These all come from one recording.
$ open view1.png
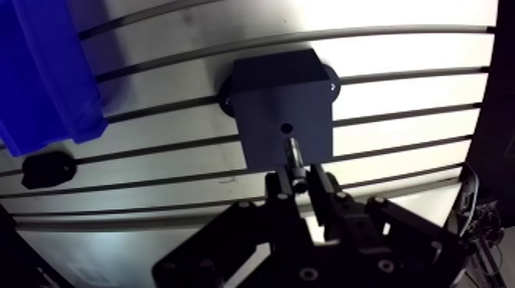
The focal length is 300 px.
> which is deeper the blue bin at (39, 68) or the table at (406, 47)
It's the table.
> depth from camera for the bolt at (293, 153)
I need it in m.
Around 0.189 m.
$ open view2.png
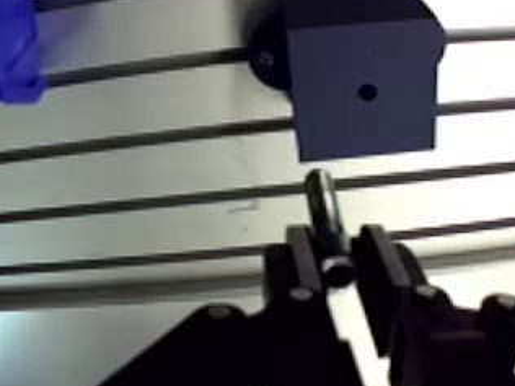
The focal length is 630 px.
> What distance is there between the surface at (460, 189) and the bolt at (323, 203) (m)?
0.264 m or so.
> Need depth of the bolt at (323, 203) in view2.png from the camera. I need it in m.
It's 0.193 m away.
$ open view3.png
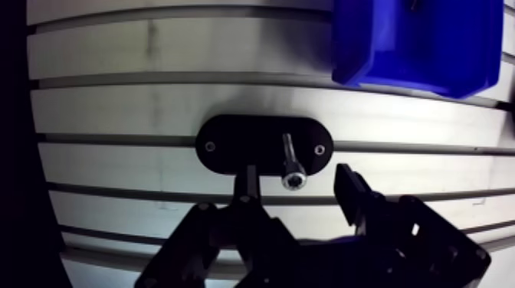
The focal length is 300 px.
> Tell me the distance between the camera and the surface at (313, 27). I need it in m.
Roughly 0.198 m.
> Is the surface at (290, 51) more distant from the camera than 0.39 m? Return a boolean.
False
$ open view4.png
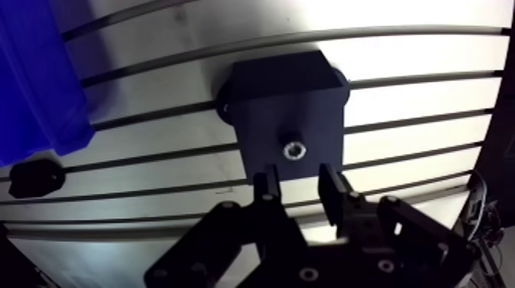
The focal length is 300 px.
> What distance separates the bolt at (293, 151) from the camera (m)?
I'd estimate 0.200 m.
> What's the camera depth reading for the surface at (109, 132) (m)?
Somewhere near 0.282 m.
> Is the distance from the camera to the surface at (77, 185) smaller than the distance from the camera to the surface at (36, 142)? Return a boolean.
False
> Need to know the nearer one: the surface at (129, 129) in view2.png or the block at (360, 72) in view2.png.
The block at (360, 72) in view2.png, it seems.
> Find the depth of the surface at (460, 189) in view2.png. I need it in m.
It's roughly 0.427 m from the lens.
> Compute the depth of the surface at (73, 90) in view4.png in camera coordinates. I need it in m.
I'd say 0.230 m.
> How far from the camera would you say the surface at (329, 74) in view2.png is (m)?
I'd say 0.301 m.
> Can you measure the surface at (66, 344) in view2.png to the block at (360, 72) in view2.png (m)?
Somewhere around 0.339 m.
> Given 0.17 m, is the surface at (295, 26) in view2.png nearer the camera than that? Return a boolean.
False
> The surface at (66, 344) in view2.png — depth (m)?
The depth is 0.493 m.
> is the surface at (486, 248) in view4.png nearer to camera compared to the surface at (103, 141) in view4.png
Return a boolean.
False
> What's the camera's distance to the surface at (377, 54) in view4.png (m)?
Its depth is about 0.230 m.
